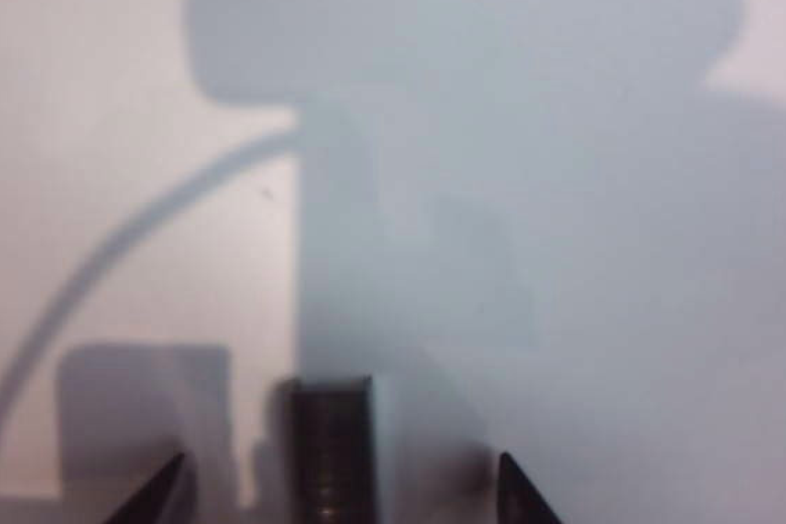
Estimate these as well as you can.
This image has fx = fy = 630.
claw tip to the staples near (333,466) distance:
4 mm.
